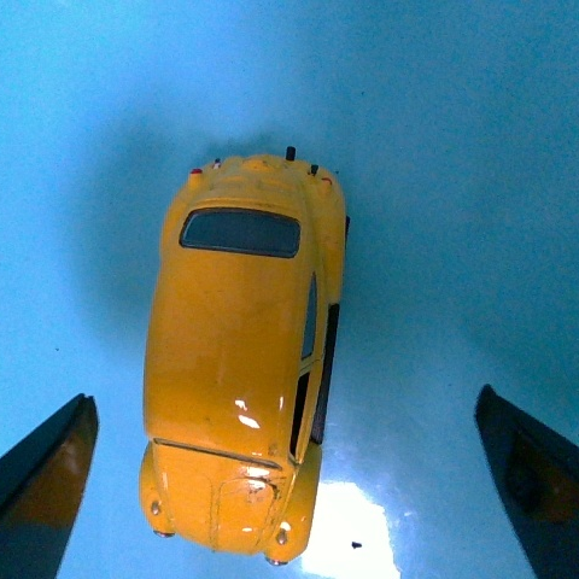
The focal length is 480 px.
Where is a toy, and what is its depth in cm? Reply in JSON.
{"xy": [241, 363], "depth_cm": 9.3}
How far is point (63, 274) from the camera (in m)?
0.156
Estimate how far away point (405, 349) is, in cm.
12.9
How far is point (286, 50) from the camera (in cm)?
13.1
